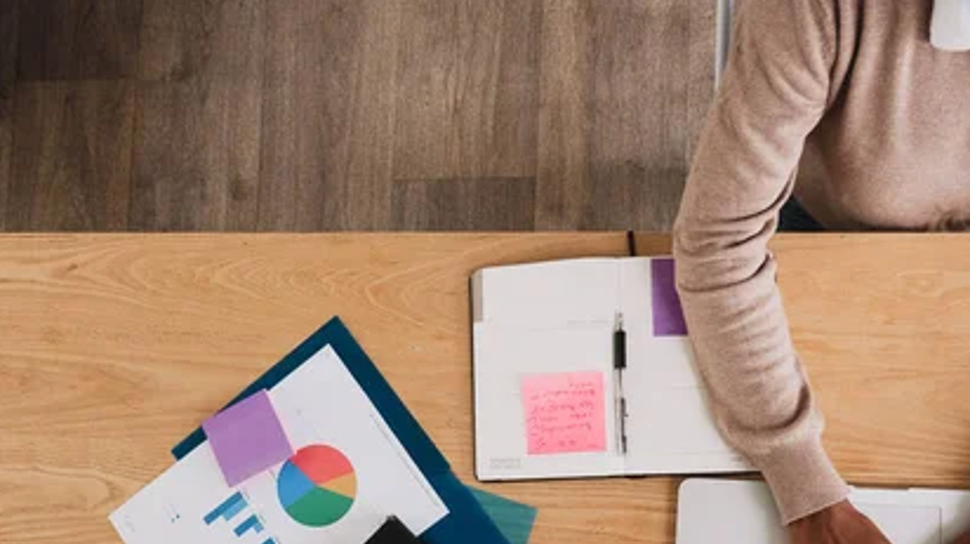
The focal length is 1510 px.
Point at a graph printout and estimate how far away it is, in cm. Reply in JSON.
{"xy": [274, 516], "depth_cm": 137.2}
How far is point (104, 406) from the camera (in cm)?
140.1
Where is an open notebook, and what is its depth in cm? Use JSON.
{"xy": [587, 373], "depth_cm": 133.1}
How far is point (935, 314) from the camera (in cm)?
130.1
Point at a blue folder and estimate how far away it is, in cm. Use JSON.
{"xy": [462, 507], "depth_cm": 134.3}
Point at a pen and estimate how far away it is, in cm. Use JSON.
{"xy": [620, 385], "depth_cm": 132.7}
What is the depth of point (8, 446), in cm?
141.2
